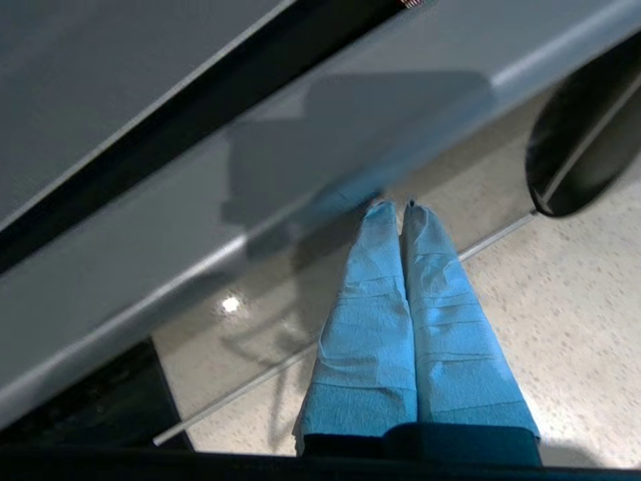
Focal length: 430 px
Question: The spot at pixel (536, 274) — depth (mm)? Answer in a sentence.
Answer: The range from the camera to the spot at pixel (536, 274) is 335 millimetres.

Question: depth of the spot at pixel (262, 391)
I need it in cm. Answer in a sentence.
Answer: In camera coordinates, the spot at pixel (262, 391) has a depth of 37.0 centimetres.

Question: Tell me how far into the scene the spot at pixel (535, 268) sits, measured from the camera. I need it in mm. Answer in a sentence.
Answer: The distance between the lens and the spot at pixel (535, 268) is 336 millimetres.

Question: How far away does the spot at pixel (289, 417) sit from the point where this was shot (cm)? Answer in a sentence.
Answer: Looking through the camera, the spot at pixel (289, 417) is about 36.8 centimetres away.

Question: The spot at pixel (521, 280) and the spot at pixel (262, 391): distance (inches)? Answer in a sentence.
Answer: Taking depth into account, the spot at pixel (521, 280) and the spot at pixel (262, 391) are 9.2 inches apart.

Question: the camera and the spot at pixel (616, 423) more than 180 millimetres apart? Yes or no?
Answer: yes

